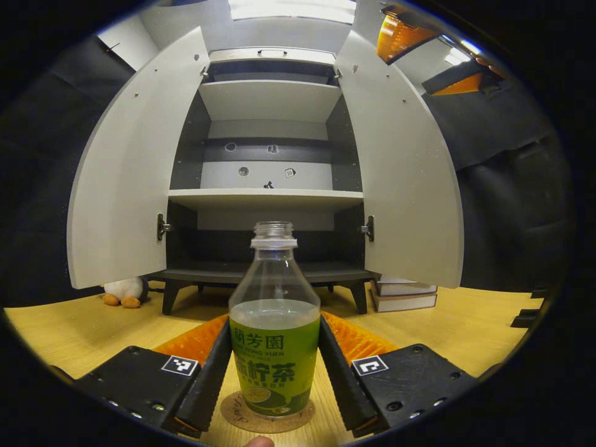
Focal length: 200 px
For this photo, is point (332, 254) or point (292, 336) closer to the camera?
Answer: point (292, 336)
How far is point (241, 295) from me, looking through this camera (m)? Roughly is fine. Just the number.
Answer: 0.11
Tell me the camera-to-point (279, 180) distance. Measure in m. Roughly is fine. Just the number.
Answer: 0.68
